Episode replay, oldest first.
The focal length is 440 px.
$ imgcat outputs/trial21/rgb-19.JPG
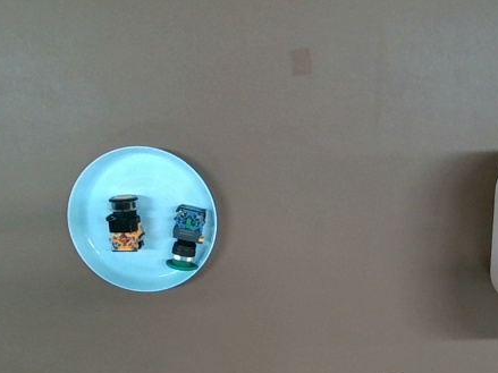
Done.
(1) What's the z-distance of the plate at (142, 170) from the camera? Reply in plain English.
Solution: The distance from the camera to the plate at (142, 170) comes out to 565 mm.
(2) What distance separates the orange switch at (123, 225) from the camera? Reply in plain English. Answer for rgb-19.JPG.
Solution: The orange switch at (123, 225) is at a depth of 543 mm.
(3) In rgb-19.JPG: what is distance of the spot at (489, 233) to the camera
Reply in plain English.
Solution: The photo places the spot at (489, 233) at a depth of 548 mm.
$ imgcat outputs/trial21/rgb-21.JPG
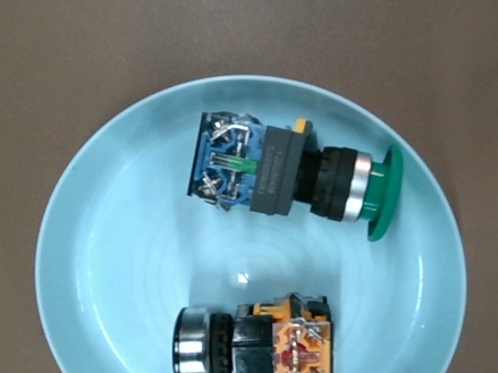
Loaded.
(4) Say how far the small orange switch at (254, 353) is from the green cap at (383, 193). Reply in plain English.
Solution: A string stretched from the small orange switch at (254, 353) to the green cap at (383, 193) would measure 83 mm.
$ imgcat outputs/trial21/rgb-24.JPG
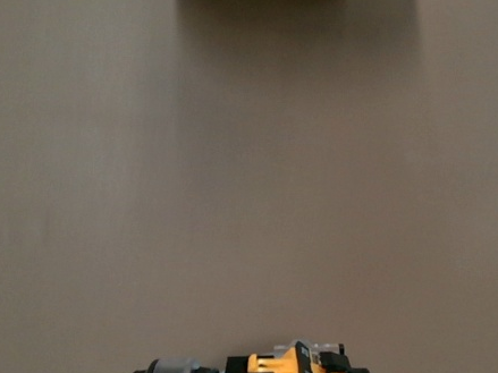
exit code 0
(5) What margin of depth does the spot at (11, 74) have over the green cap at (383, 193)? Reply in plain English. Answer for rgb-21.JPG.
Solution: Compared with the green cap at (383, 193), the spot at (11, 74) is farther from the lens by 44 mm.
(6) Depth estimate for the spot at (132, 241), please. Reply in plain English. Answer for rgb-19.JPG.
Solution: The spot at (132, 241) lies at roughly 549 mm from the camera.
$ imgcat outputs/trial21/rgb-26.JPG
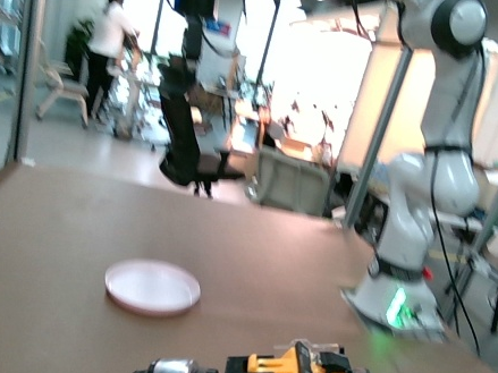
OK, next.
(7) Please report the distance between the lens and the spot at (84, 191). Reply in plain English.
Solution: The spot at (84, 191) appears at a camera distance of 1349 mm.
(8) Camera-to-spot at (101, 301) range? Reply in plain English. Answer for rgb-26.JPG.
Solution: Measured from the camera, the spot at (101, 301) is 811 mm away.
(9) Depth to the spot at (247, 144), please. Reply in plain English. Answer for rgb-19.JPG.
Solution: The photo places the spot at (247, 144) at a depth of 554 mm.
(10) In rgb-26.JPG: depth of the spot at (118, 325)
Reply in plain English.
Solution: The spot at (118, 325) has a depth from the camera of 750 mm.
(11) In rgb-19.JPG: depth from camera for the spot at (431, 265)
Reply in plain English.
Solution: The spot at (431, 265) has a depth from the camera of 558 mm.
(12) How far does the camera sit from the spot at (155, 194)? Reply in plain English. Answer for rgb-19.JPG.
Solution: The distance between the lens and the spot at (155, 194) is 568 mm.
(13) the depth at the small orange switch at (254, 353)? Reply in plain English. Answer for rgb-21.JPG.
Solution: The small orange switch at (254, 353) has a depth from the camera of 176 mm.
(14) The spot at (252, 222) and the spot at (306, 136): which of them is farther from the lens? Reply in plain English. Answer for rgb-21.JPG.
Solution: Between the spot at (252, 222) and the spot at (306, 136), the one lying at greater depth is the spot at (252, 222).
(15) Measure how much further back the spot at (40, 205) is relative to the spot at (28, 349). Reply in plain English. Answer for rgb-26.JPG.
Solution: The spot at (40, 205) is more remote from the camera than the spot at (28, 349) by 533 mm.
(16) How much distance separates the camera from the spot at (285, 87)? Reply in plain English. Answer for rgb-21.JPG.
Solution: Seen from the camera, the spot at (285, 87) lies at a depth of 172 mm.
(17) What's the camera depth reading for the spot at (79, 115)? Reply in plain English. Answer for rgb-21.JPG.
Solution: Seen from the camera, the spot at (79, 115) lies at a depth of 204 mm.
